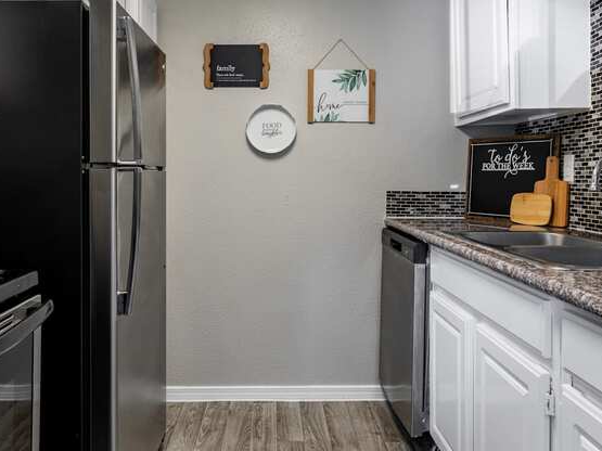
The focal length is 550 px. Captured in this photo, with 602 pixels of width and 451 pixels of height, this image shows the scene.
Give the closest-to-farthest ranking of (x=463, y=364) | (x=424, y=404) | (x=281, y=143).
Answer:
(x=463, y=364) → (x=424, y=404) → (x=281, y=143)

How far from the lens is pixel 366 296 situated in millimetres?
2908

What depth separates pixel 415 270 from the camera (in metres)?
2.21

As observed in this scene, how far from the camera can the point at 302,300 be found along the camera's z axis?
9.50 feet

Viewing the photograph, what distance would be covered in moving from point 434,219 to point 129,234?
1.62 metres

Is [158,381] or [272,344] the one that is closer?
[158,381]

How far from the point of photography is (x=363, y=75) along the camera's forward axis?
2.84 m

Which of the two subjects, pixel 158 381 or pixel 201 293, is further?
pixel 201 293

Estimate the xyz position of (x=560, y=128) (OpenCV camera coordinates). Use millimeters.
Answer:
(1134, -425, 2405)

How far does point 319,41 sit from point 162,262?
1.40m

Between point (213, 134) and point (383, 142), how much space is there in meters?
0.89

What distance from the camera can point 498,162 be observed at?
271 centimetres

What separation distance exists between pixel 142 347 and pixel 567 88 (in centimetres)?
191

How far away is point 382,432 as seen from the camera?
2534mm

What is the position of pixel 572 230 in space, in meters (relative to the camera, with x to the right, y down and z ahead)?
(1.10, 0.02, 2.24)

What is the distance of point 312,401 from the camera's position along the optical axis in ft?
9.46

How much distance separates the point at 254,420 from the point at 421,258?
1.17 meters

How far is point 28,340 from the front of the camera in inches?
50.7

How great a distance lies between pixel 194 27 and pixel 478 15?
1390 mm

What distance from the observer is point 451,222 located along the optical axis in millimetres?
2684

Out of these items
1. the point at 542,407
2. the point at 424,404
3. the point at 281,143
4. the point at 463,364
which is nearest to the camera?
the point at 542,407

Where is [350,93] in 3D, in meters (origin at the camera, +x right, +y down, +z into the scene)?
(0.26, -0.68, 2.84)

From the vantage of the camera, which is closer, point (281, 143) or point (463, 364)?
point (463, 364)
